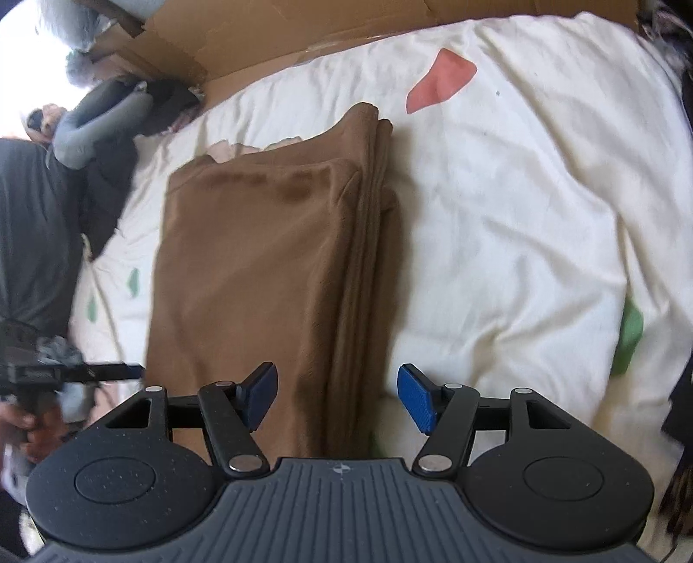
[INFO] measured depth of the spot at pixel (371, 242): 0.20 metres
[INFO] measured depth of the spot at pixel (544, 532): 0.04 metres
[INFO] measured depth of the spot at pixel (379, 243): 0.20 metres
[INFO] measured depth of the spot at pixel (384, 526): 0.04 metres
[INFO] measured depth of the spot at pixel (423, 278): 0.19 metres
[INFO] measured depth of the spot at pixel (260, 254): 0.24 metres
